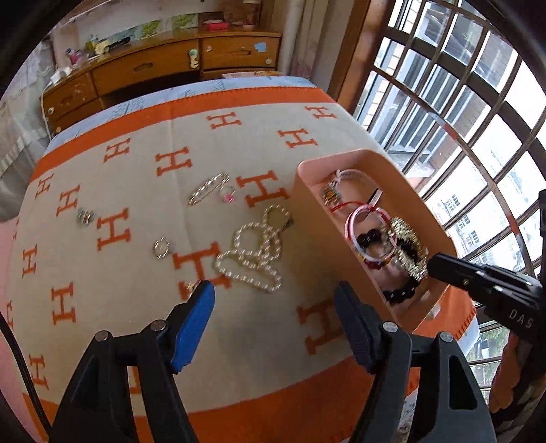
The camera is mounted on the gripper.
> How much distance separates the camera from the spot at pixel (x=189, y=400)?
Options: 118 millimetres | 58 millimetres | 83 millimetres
118 millimetres
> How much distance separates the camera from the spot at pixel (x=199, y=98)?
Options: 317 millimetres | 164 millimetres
317 millimetres
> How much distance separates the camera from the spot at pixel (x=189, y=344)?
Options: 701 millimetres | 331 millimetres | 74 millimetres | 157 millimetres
74 millimetres
